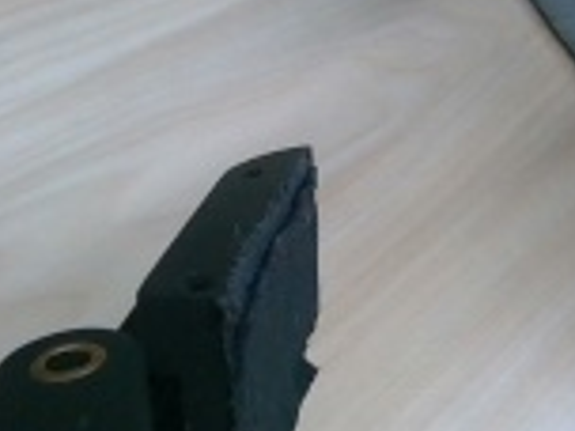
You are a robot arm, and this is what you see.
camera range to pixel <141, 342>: 0.075 m
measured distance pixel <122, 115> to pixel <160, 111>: 0.011 m
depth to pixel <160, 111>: 0.255 m
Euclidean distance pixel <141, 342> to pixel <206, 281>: 0.007 m
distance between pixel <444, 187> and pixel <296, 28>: 0.074 m
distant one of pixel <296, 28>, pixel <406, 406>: pixel <296, 28>
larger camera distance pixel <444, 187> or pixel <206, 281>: pixel <444, 187>
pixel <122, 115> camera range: 0.251 m
